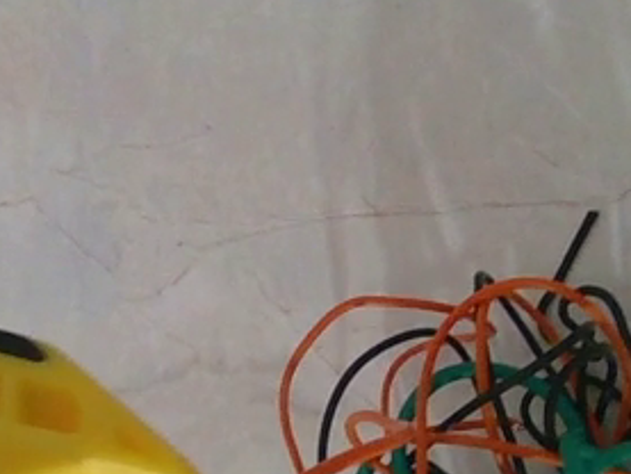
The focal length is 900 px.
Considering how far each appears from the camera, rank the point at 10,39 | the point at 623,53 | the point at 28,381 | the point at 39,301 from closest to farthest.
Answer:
1. the point at 28,381
2. the point at 623,53
3. the point at 39,301
4. the point at 10,39

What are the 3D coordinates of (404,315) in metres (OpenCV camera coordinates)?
(0.021, 0.019, 0.218)

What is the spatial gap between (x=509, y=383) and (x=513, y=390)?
0.012 m

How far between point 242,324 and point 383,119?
0.071 metres

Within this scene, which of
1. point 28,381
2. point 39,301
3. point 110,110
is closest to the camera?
point 28,381

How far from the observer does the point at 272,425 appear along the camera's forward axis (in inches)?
9.66

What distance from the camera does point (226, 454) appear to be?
10.12 inches

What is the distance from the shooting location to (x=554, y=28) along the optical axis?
198 mm

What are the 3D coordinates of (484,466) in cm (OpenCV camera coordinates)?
(3.7, 5.1, 19.8)

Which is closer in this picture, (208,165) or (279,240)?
(279,240)

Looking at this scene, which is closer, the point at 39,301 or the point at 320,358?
the point at 320,358

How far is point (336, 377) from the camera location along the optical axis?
0.231 m

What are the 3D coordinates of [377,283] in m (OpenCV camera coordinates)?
(0.015, 0.012, 0.224)

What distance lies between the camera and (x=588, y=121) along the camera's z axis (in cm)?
19.1

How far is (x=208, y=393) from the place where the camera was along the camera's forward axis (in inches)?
10.35

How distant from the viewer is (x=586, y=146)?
0.191 meters

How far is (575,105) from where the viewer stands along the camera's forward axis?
7.61 inches

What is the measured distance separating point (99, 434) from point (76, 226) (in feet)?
0.611

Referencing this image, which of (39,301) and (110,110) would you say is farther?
(39,301)

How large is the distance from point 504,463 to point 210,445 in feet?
0.344

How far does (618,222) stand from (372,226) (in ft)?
0.200

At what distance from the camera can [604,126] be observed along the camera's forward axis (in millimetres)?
189

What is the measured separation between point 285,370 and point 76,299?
10.8 cm
